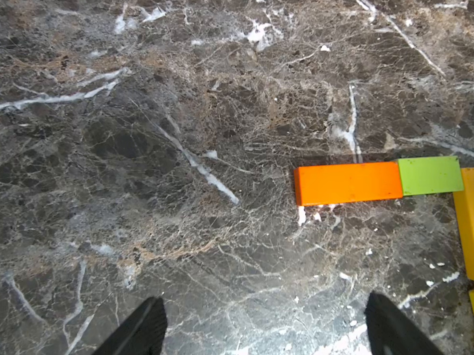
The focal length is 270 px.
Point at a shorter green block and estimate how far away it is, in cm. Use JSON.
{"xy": [427, 174], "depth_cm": 22.8}
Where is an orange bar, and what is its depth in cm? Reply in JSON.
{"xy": [348, 182], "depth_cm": 21.5}
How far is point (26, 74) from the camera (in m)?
0.201
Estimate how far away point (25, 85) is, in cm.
19.9
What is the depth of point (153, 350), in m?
0.087
